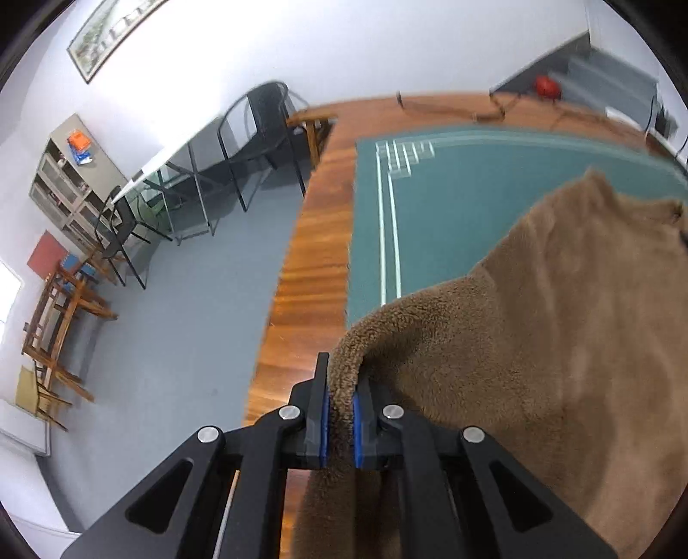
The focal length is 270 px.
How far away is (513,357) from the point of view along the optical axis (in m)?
0.109

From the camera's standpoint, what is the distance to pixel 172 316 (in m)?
1.414

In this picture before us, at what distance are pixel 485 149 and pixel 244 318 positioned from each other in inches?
47.69

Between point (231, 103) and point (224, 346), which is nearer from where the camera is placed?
point (224, 346)

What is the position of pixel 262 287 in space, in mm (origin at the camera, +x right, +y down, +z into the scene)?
(-384, -27, 1301)

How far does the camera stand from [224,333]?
122.1 cm

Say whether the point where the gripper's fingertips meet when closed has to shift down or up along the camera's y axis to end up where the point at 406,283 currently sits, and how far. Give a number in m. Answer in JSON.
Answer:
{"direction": "up", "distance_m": 0.042}

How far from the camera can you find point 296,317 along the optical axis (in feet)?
0.671

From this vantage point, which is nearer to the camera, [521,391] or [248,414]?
[521,391]

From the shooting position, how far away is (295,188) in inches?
66.98

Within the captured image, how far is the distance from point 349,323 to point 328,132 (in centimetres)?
178.4

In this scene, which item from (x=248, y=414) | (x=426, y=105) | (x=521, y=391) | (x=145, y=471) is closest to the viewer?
(x=521, y=391)

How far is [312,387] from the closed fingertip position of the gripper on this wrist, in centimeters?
4.4

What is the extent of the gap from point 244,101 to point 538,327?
6.746 feet

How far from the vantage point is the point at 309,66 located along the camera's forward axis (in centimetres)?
121.6

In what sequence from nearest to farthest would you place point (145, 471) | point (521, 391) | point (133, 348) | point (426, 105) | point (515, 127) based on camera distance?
point (521, 391)
point (515, 127)
point (426, 105)
point (145, 471)
point (133, 348)

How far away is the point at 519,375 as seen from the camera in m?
0.103

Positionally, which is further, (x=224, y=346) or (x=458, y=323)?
(x=224, y=346)

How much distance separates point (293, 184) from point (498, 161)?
1.711m

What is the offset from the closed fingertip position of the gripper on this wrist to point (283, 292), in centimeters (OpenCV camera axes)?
(-4.7, -3.5, 9.2)

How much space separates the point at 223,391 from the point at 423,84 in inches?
81.87

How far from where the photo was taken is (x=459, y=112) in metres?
0.324

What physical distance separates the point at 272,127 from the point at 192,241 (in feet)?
3.380

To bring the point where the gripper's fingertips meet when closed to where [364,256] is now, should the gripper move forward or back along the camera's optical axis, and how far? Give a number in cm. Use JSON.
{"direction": "forward", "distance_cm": 8.1}

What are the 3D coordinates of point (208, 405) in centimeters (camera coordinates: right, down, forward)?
(-59.8, 51.5, 102.7)

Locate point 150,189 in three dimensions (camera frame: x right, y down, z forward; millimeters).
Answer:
(-1729, -946, 1837)

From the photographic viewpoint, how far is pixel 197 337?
126.0 centimetres
